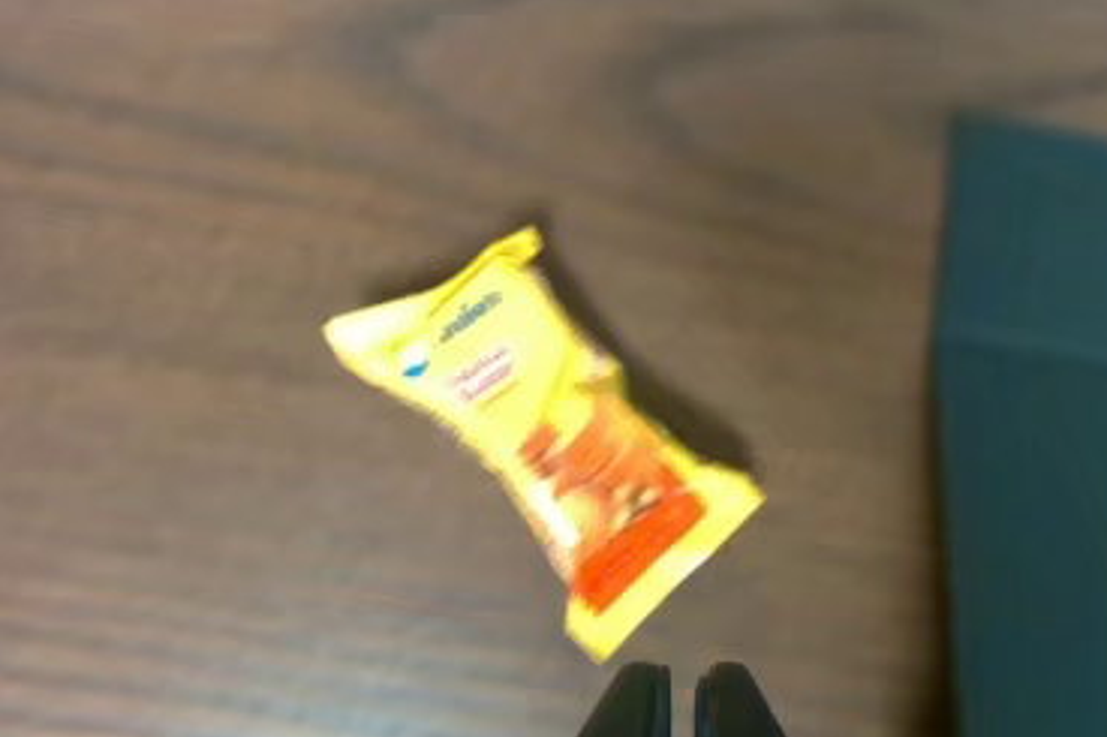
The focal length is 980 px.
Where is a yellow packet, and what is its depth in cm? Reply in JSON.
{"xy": [473, 347], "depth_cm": 27.9}
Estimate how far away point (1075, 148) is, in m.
0.34
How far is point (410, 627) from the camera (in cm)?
29.0
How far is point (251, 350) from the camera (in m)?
0.30
